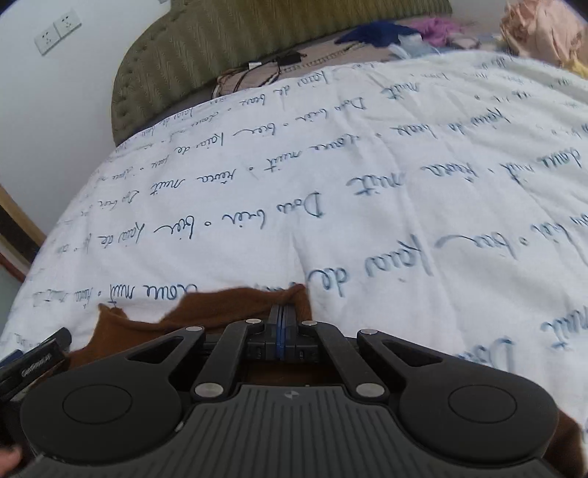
quick q: the brown garment located at x=221, y=306 under 8 centimetres from the cam?
no
From this vantage point, how far off is the spot at x=377, y=28 (centimeters)? Use a full sentence.
The photo places the spot at x=377, y=28 at a depth of 62.6 centimetres.
Looking from the camera, how much further away is the spot at x=384, y=312 than the spot at x=473, y=427 (centimeters)? Use a full sentence.
The extra depth of the spot at x=384, y=312 over the spot at x=473, y=427 is 9.6 centimetres.
Please tell me the depth of the spot at x=456, y=277 as seen from the camera. Report lengths in centimeters. Use a full sentence.
The z-distance from the camera to the spot at x=456, y=277 is 13.0 centimetres.
Need depth of the spot at x=163, y=172 from the camera. Report lengths in centimeters. Use a full sentence.
The camera sees the spot at x=163, y=172 at a depth of 28.9 centimetres.
Tell me how far into the scene the spot at x=308, y=134 sits, measured from the camera. Report lengths in centimeters. Use a full sentence.
From where the picture was taken, the spot at x=308, y=134 is about 25.8 centimetres away.
the depth at the spot at x=483, y=168 (centimeters)? Use a full sentence.
In camera coordinates, the spot at x=483, y=168 has a depth of 16.6 centimetres.
